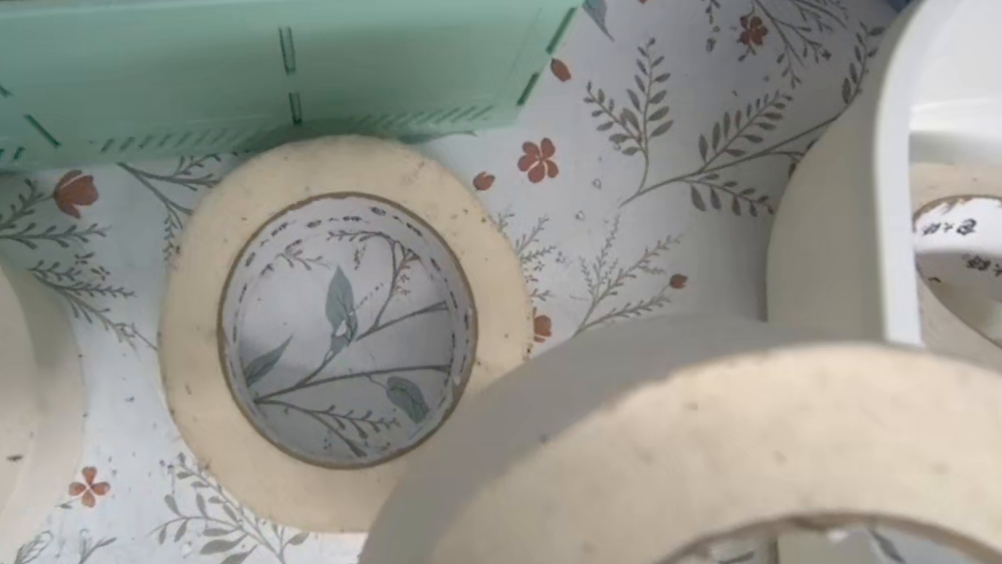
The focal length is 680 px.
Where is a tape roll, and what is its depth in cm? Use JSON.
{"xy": [344, 312], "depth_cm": 24.4}
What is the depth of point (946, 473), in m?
0.073
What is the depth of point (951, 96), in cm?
26.4
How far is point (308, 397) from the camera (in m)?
0.238
